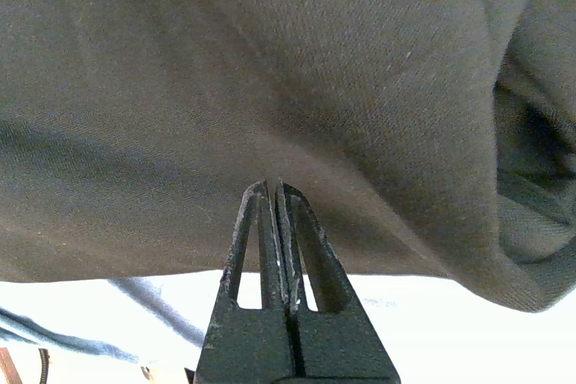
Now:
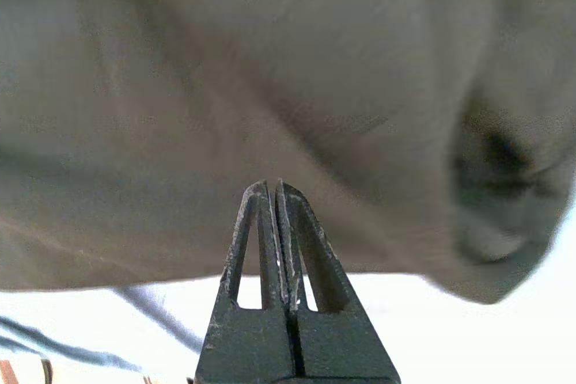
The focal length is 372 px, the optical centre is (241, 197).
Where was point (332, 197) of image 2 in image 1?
[348, 186]
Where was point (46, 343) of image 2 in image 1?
[39, 333]
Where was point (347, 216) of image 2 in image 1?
[363, 206]
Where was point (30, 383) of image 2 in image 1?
[27, 370]
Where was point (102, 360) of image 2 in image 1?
[97, 350]
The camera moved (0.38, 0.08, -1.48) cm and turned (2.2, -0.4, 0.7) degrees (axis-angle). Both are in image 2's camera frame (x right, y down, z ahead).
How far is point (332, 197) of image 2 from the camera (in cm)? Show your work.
Match in image 1: (348, 186)
Lens distortion: small
With the camera's turn undone = (348, 186) rotated by (-2.2, 0.4, -0.7) degrees = (351, 199)
Shift in x = 351 - 332 = 19 px
Pixels from centre = 351 - 241 = 110 px
Depth = (focal length * move right - pixels from centre * move ahead) / shift = (372 * 0.38 - 110 * (-1.48)) / 19 = (141.36 - (-162.8)) / 19 = 304.16 / 19 = 16.0 cm
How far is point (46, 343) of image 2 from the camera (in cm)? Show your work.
Match in image 1: (39, 333)
Lens distortion: small
With the camera's turn undone = (39, 333) rotated by (-2.2, 0.4, -0.7) degrees = (41, 351)
Shift in y = 351 - 343 = 8 px, too small to triangulate
Depth ≈ 35.1 cm
